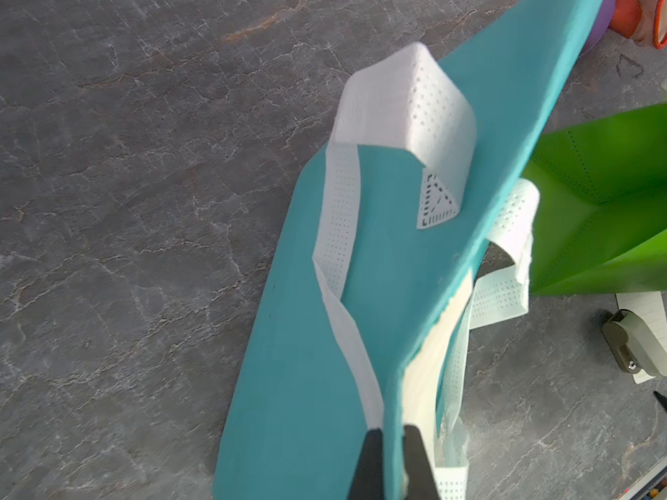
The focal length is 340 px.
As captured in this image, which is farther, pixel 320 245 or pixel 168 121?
pixel 168 121

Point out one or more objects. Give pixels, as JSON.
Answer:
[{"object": "cream lined paper receipt", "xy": [430, 366]}]

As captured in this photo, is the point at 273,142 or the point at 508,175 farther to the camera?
the point at 273,142

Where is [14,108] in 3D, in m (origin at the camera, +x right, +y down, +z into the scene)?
(-0.220, -0.093, 0.278)

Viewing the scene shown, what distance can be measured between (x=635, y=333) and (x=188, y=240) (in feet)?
1.318

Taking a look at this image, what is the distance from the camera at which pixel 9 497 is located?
247 millimetres

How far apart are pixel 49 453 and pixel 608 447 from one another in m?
0.478

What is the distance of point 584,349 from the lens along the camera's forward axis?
0.323 m

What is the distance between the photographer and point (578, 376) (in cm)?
31.8

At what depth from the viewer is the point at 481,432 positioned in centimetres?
29.5

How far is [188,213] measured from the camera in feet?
0.936

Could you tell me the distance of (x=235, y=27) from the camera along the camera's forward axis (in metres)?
0.311

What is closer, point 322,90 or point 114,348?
point 114,348

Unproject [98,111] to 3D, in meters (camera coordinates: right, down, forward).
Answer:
(-0.172, -0.096, 0.285)

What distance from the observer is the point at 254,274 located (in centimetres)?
28.6

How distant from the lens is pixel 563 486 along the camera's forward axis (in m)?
0.300

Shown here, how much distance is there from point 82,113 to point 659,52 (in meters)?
0.648

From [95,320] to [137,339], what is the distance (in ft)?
0.097
